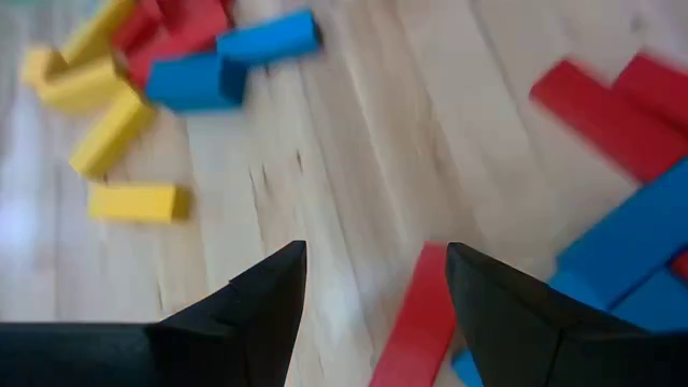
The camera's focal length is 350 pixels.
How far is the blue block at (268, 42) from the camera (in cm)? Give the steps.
Real size ~ 2.6 cm
Endpoints: (263, 24), (273, 60)
Size in pixels = sqrt((273 - 263)**2 + (60 - 24)**2) = 37 px
Depth = focal length * real size / size in pixels = 350 * 2.6 / 37 = 24.6 cm
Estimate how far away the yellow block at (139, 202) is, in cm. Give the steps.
Real size ~ 2.5 cm
Endpoints: (138, 221), (140, 185)
Size in pixels = sqrt((140 - 138)**2 + (221 - 185)**2) = 36 px
Depth = focal length * real size / size in pixels = 350 * 2.5 / 36 = 24.3 cm
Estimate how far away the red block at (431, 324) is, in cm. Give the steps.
Real size ~ 2.8 cm
Endpoints: (400, 313), (451, 332)
Size in pixels = sqrt((451 - 400)**2 + (332 - 313)**2) = 54 px
Depth = focal length * real size / size in pixels = 350 * 2.8 / 54 = 18.1 cm
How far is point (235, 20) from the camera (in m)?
0.277
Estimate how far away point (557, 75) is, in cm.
18.9
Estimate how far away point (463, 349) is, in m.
0.184
